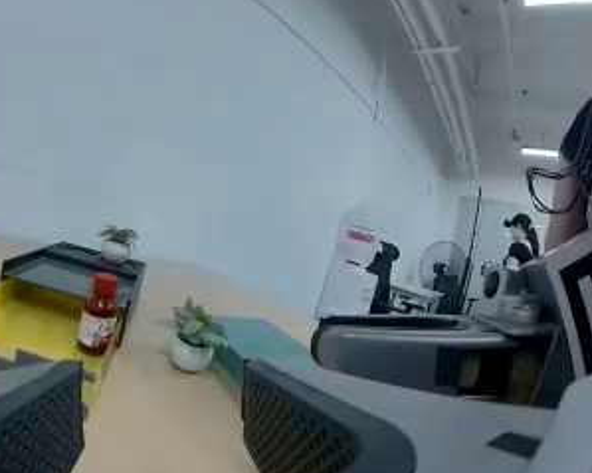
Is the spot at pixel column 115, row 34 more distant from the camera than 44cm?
Yep.
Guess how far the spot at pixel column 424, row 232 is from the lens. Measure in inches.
About 179.0in.
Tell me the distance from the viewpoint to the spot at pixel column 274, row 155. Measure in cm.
About 162.4cm.
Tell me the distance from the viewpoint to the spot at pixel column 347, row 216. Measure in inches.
About 96.3in.
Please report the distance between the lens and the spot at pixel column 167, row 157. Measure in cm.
About 108.8cm.
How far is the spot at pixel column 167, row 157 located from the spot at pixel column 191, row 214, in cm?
About 28.1cm.
